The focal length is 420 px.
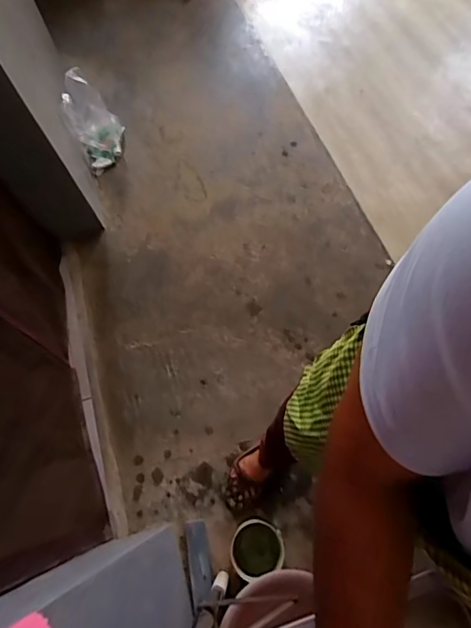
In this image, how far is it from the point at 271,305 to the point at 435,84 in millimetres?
1434

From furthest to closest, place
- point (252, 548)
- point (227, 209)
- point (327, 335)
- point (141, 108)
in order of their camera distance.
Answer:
point (141, 108) → point (227, 209) → point (327, 335) → point (252, 548)

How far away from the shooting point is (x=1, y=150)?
3.357 feet

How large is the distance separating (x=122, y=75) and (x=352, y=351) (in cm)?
182.0

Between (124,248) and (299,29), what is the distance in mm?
1543

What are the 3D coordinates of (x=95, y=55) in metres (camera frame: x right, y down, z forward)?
(-0.627, -1.163, 1.714)

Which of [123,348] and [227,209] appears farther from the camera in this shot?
[227,209]

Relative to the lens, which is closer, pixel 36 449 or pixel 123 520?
pixel 36 449

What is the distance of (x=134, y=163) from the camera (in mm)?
1686

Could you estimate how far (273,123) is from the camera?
172.3 centimetres

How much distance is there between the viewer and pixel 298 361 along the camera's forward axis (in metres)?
1.369

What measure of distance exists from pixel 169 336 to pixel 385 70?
1.687m

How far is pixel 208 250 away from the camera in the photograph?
150.8 centimetres

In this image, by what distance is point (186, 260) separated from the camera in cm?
150.7

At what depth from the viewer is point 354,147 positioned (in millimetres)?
1720

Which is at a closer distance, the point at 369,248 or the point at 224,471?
the point at 224,471

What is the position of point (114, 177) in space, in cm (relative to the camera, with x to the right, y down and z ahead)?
(-49.7, -56.6, 164.3)

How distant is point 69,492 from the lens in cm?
107.1

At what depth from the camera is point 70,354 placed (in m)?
1.361

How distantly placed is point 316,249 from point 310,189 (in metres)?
0.261

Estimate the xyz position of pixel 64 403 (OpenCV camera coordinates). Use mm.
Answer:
(-486, 246, 1212)

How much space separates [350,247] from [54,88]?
3.948ft

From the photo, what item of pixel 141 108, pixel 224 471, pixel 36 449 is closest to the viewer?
pixel 36 449
